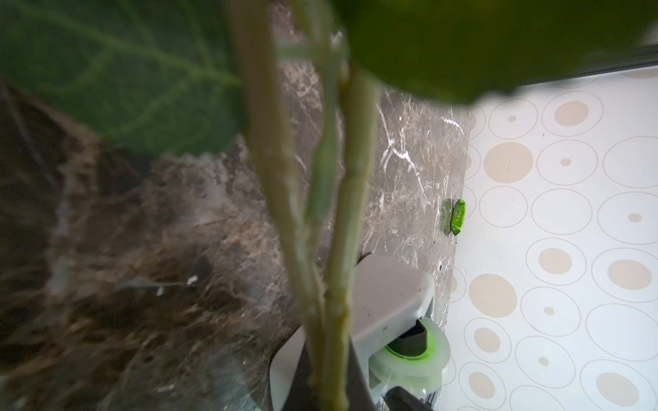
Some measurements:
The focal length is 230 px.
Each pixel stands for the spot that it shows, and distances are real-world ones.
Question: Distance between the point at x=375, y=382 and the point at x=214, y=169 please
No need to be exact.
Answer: roughly 13 centimetres

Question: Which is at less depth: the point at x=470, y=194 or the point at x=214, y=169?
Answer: the point at x=214, y=169

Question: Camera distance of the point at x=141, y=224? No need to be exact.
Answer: roughly 6 centimetres

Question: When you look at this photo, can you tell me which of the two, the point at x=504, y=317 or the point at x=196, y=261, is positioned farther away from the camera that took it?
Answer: the point at x=504, y=317

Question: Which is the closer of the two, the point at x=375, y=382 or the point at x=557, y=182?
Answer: the point at x=375, y=382

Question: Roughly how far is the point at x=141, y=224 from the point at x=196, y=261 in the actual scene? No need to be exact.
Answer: roughly 2 centimetres

